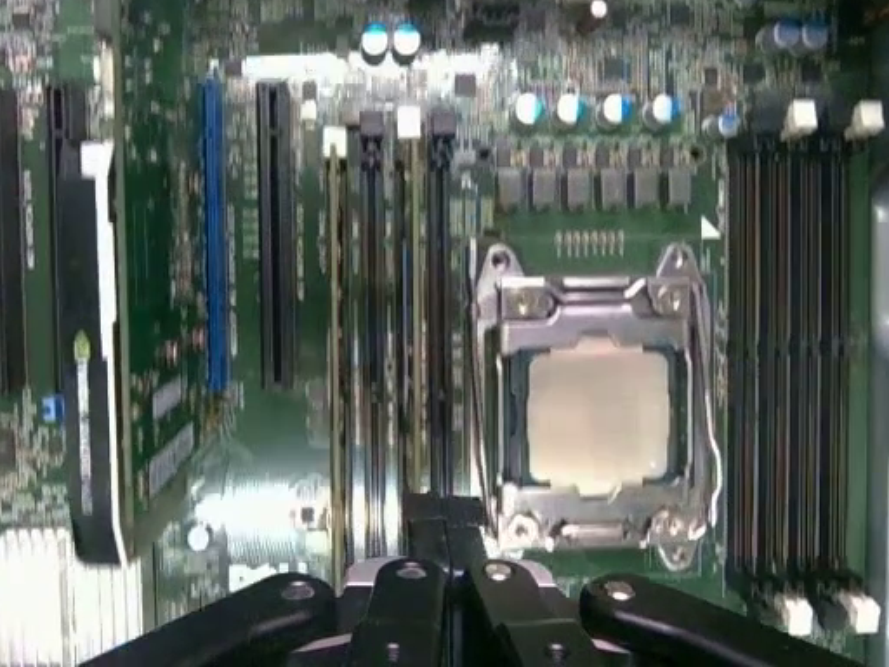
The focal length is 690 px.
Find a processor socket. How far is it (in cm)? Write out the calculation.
Position in the image: (594, 445)
Opposite edges: (596, 277), (596, 546)
Apparent size = 546 − 277 = 269 px
Real size ≈ 8.3 cm
Depth = focal length × real size ÷ apparent size = 690 × 8.3 ÷ 269 = 21.3 cm
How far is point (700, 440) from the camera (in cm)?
21.4
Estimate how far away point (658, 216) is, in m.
0.213
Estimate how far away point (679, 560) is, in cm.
21.6
